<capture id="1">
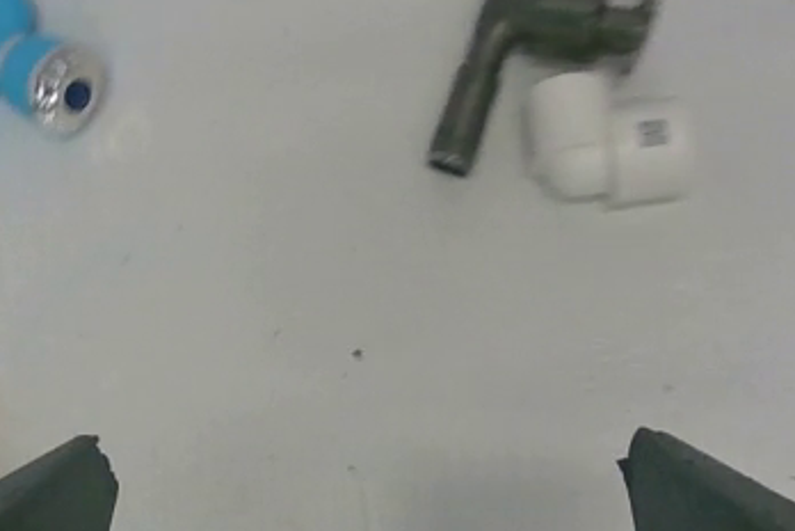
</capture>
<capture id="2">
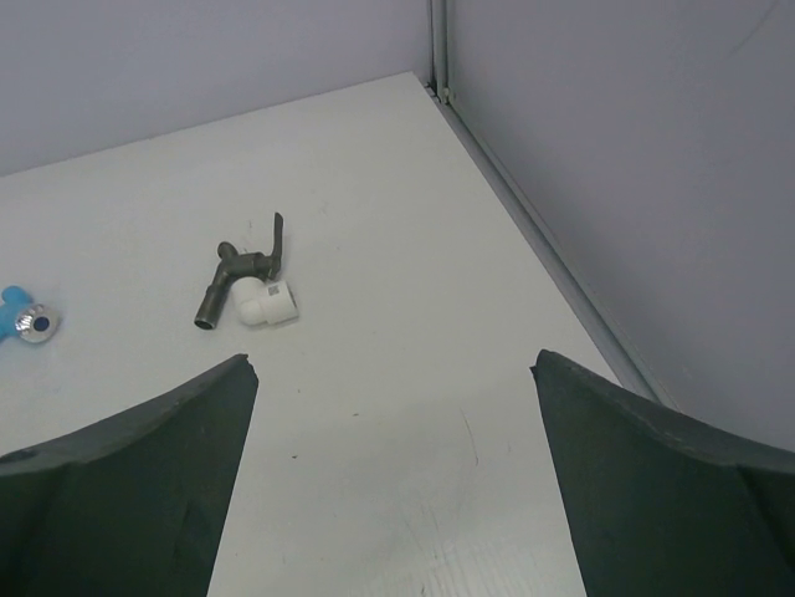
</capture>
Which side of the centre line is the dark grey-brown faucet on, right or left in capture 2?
left
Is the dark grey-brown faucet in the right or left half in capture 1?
right
